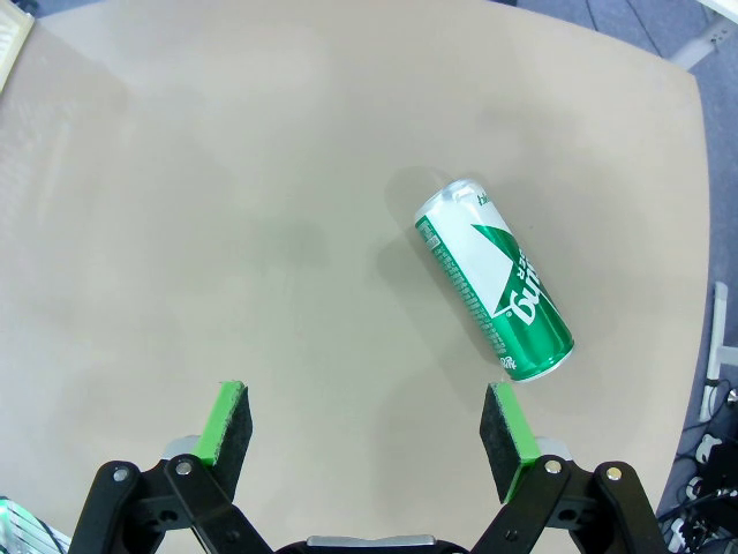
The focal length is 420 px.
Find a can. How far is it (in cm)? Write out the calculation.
Position in the image: (462, 227)
Edge pixels: (464, 300), (528, 260)
Size in pixels = √((528 - 464)² + (300 - 260)²) = 75 px
Actual size ≈ 4.9 cm
Distance from the camera = focal length · actual size / size in pixels = 420 · 4.9 / 75 = 27.4 cm
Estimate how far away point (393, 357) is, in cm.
30.0
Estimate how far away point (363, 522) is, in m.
0.296
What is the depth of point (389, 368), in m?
0.300
